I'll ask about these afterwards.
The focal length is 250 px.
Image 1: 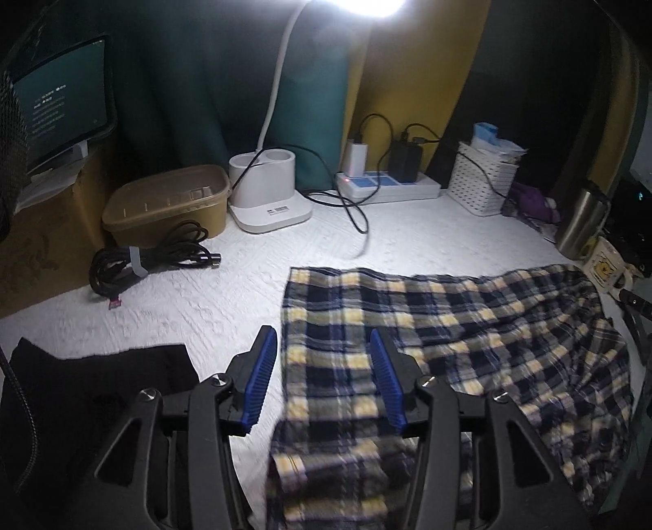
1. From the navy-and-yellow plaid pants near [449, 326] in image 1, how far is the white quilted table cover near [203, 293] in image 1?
About 239 millimetres
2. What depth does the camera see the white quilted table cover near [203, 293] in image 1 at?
About 222 millimetres
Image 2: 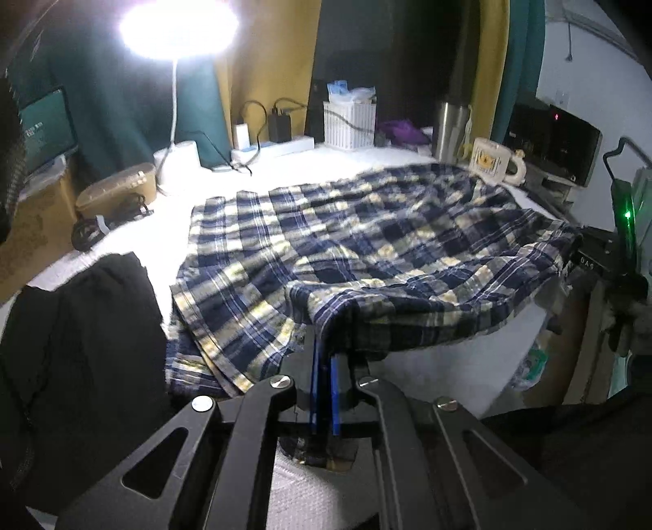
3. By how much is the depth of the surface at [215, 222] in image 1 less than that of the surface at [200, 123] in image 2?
108 millimetres
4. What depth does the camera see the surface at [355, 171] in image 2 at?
About 450 millimetres
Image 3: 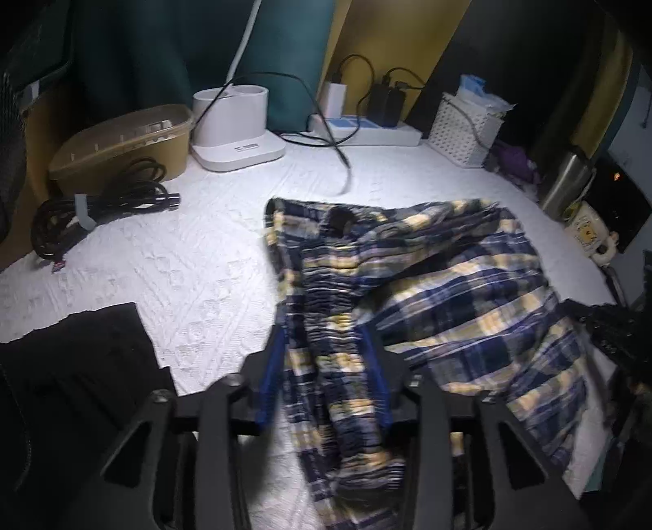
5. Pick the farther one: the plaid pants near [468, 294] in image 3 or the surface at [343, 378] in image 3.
The plaid pants near [468, 294] in image 3
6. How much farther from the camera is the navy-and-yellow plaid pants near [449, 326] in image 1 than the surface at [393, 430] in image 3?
152 millimetres
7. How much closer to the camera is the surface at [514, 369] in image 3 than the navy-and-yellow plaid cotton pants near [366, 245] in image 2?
127 millimetres
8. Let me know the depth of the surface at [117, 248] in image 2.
About 262 millimetres
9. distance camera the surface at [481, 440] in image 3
About 50 millimetres
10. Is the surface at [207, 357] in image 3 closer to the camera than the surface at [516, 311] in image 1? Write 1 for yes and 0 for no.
1
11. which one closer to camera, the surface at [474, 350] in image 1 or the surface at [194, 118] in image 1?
The surface at [474, 350] in image 1
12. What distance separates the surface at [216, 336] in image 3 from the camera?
About 128 millimetres
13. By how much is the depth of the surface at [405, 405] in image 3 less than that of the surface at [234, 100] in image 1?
181 millimetres
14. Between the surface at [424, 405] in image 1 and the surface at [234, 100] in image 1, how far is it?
About 349 millimetres
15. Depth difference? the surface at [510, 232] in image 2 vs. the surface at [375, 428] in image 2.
About 152 millimetres
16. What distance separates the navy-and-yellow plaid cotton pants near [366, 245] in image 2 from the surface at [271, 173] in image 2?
About 292 millimetres
